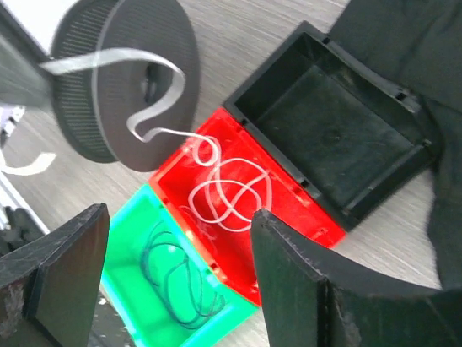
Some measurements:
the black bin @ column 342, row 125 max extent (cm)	18.0
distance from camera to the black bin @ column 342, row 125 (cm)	40.8
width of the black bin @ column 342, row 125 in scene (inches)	4.6
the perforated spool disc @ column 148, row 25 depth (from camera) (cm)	37.7
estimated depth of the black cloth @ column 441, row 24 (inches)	14.1
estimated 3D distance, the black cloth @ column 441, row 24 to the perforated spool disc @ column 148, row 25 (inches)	11.5
